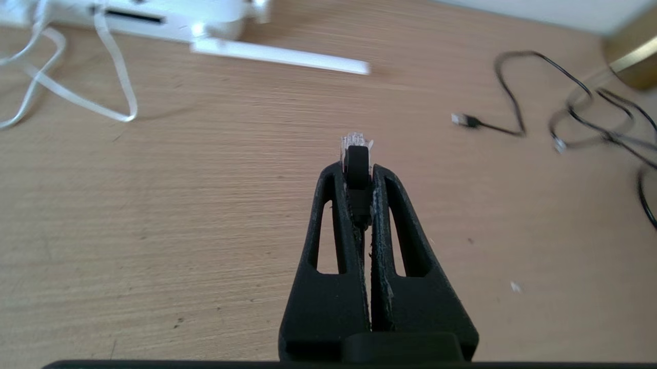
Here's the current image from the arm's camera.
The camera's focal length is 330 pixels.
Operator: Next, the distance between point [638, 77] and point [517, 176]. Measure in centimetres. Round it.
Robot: 33 cm.
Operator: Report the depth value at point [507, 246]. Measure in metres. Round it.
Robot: 0.34 m.
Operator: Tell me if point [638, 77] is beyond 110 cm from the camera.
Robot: No.
